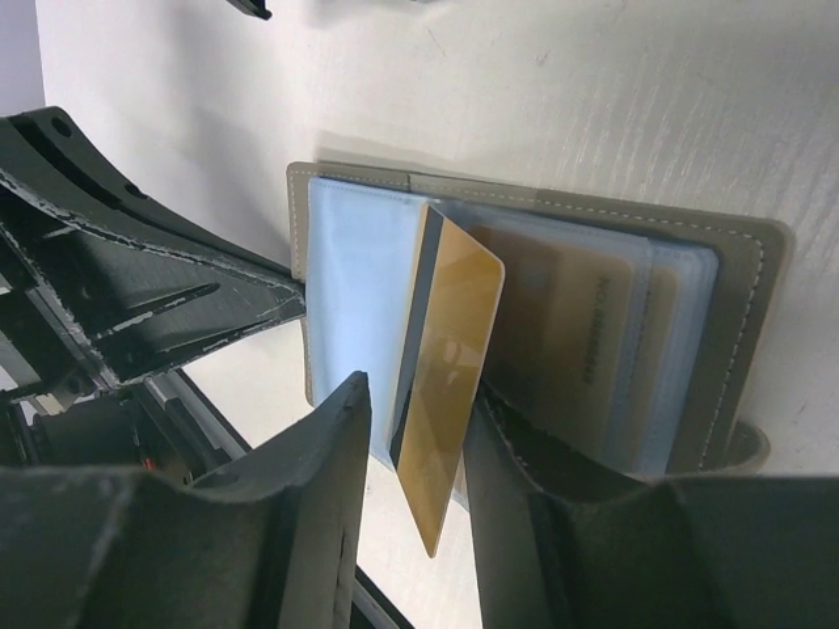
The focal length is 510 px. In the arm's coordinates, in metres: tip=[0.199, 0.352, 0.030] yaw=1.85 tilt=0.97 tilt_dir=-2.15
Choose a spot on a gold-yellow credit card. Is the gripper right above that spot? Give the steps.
Gold-yellow credit card: pixel (459, 278)
Going straight down, the gripper lands at: (415, 379)
Error right in the image ≈ 0.024 m
Error up in the image ≈ 0.033 m
Image right, in the arm's axes = (cos(yaw), sin(yaw)) = (cos(1.85), sin(1.85)) = (-0.276, 0.961)
Image up, in the arm's axes = (-sin(yaw), cos(yaw)) = (-0.961, -0.276)
Move = error right · image right + error up · image up = 0.024 · (-0.276, 0.961) + 0.033 · (-0.961, -0.276) = (-0.038, 0.014) m
Goal = tip + move = (0.199, 0.352) + (-0.038, 0.014) = (0.161, 0.366) m
Length of the move = √((-0.038)² + 0.014²) = 0.040 m
Lined up (within 0.02 m)? 0.040 ≥ 0.02, so no
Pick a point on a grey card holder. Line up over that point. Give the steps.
Grey card holder: pixel (753, 248)
Going straight down, the gripper lands at: (415, 379)
Error right in the image ≈ 0.076 m
Error up in the image ≈ 0.040 m
Image right, in the arm's axes = (cos(yaw), sin(yaw)) = (cos(1.85), sin(1.85)) = (-0.276, 0.961)
Image up, in the arm's axes = (-sin(yaw), cos(yaw)) = (-0.961, -0.276)
Move = error right · image right + error up · image up = 0.076 · (-0.276, 0.961) + 0.040 · (-0.961, -0.276) = (-0.059, 0.062) m
Goal = tip + move = (0.199, 0.352) + (-0.059, 0.062) = (0.140, 0.414) m
Length of the move = √((-0.059)² + 0.062²) = 0.086 m
Lined up already (within 0.02 m)? 0.086 ≥ 0.02, so no
